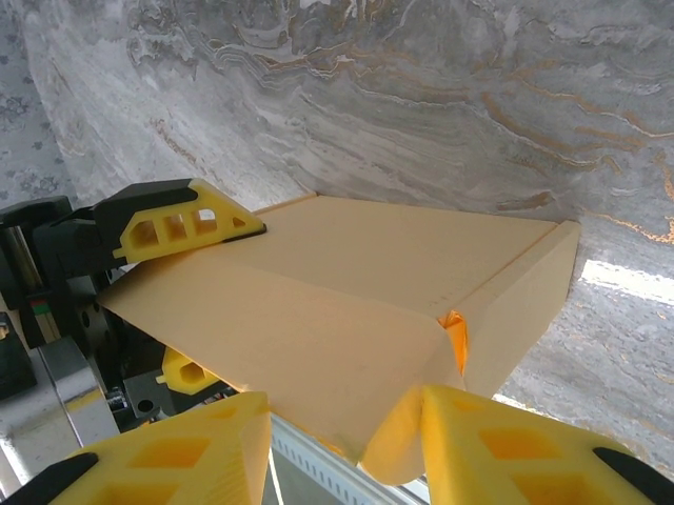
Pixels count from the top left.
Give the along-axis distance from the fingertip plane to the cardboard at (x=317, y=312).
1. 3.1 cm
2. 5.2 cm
1.
